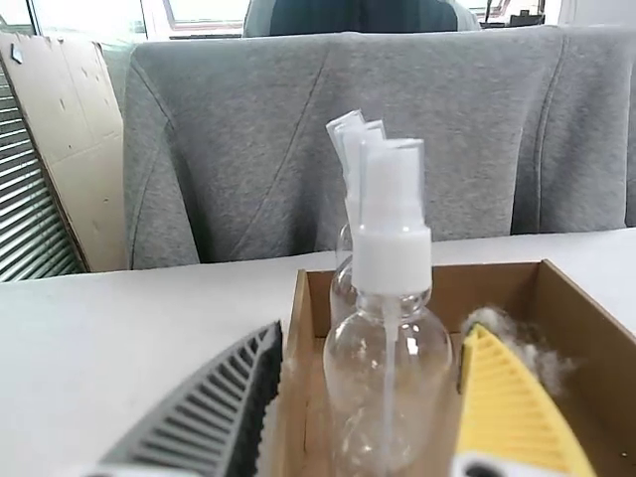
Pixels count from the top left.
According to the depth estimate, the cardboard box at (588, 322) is 236 millimetres from the camera.
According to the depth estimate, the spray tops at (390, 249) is 128 millimetres from the camera.
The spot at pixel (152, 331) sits 342 millimetres from the camera.
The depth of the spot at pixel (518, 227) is 467 millimetres.
